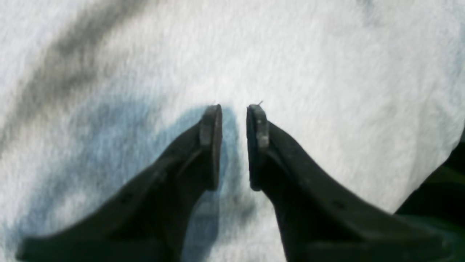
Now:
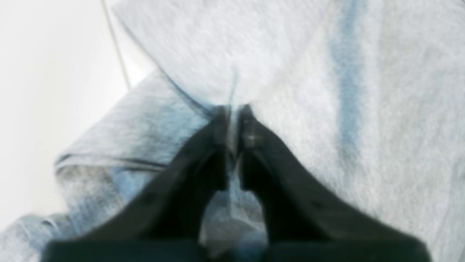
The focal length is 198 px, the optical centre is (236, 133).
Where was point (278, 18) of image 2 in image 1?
out of view
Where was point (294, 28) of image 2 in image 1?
out of view
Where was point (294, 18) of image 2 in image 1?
out of view
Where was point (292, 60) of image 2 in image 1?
out of view
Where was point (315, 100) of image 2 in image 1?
out of view
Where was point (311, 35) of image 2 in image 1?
out of view
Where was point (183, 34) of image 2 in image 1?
out of view
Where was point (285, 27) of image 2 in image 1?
out of view
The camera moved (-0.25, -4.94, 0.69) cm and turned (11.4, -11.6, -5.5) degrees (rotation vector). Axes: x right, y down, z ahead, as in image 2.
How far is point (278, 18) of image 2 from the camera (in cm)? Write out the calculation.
Same point in image 1: out of view, so can't triangulate
Estimated depth ~ 13.1 cm
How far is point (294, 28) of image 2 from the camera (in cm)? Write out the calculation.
Same point in image 1: out of view, so can't triangulate
Estimated depth ~ 13.3 cm
